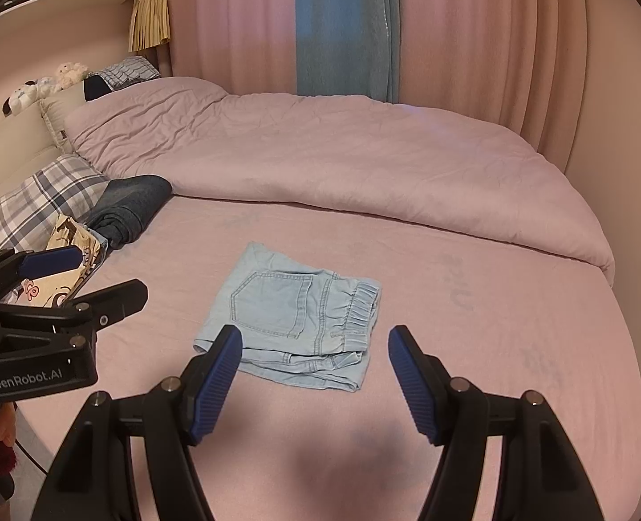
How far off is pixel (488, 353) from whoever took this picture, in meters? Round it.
0.32 m
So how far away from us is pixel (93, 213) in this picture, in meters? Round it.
0.51 m
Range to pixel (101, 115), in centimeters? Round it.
64 cm
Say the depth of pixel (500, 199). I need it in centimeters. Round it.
48 cm
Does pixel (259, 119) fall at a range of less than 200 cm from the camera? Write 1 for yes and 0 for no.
1
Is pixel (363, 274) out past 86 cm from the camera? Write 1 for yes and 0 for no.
0
